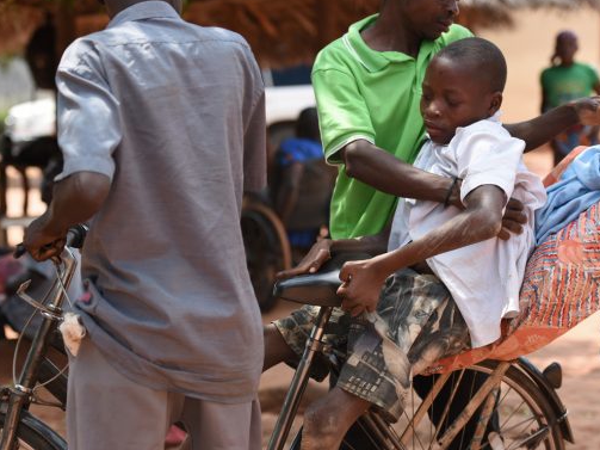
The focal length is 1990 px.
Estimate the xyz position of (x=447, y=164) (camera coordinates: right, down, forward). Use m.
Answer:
(0.35, -0.15, 4.74)

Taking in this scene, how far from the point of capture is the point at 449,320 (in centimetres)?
478

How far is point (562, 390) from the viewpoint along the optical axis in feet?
32.2

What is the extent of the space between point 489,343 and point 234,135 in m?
1.09

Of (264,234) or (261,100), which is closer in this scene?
(261,100)

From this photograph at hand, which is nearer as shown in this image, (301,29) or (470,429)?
(470,429)

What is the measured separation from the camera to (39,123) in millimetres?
33031

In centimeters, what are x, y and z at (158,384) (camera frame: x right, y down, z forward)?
(-28, 32, 396)

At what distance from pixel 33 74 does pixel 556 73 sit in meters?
4.84

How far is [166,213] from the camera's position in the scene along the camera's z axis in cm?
385

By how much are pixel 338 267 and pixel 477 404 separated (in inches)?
24.9

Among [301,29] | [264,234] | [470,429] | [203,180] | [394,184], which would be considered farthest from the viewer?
[301,29]

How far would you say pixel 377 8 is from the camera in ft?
55.3

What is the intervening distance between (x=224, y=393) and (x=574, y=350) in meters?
7.62

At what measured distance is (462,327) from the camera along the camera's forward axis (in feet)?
15.8

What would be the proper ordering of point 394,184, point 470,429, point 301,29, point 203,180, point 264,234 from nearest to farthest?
point 203,180, point 394,184, point 470,429, point 264,234, point 301,29

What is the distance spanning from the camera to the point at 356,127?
4766mm

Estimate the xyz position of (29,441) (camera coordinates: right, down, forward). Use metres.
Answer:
(-0.62, 0.49, 4.56)

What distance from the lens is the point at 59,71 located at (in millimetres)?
3690

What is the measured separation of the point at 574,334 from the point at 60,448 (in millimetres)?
7978

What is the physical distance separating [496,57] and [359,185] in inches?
24.9

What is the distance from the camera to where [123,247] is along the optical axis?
385 cm

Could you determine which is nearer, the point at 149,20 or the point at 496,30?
the point at 149,20
